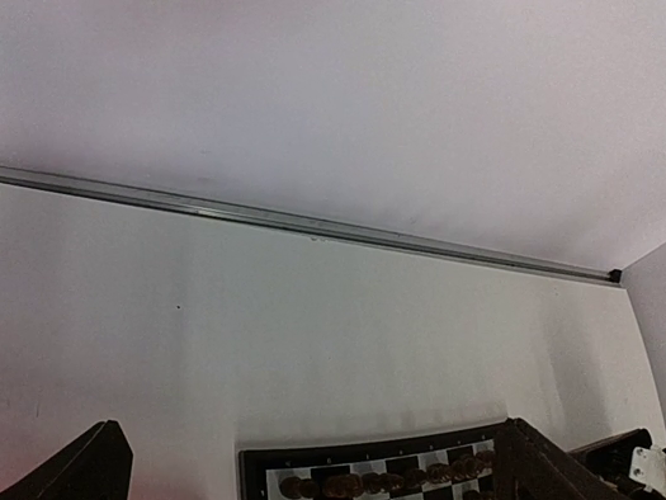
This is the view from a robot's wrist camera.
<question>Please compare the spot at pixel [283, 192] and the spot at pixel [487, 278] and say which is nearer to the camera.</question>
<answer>the spot at pixel [283, 192]</answer>
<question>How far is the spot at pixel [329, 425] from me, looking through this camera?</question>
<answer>13 inches</answer>
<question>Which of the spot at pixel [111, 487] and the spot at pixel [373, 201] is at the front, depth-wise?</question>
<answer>the spot at pixel [111, 487]</answer>
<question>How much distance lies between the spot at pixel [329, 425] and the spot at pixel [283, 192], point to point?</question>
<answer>8 inches</answer>
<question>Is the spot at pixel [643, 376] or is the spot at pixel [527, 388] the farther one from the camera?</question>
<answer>the spot at pixel [643, 376]</answer>
